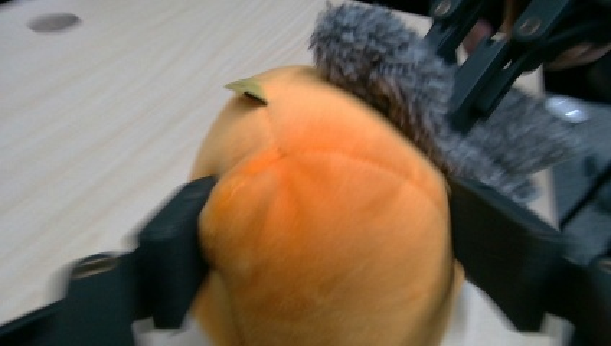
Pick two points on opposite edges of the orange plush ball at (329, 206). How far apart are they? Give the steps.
Real size ≈ 6.1 cm
Endpoints: (206, 206), (447, 206)
Size in the image = 447 − 206 = 241 px
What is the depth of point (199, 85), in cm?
28.7
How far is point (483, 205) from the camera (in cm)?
7.5
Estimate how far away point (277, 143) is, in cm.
7.6
